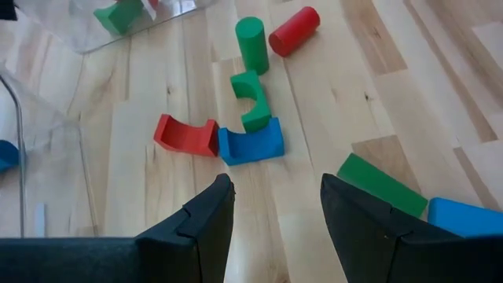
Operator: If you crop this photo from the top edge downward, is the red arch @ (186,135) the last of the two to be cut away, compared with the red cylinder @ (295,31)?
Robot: Yes.
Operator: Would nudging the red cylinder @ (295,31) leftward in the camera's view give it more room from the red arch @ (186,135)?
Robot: No.
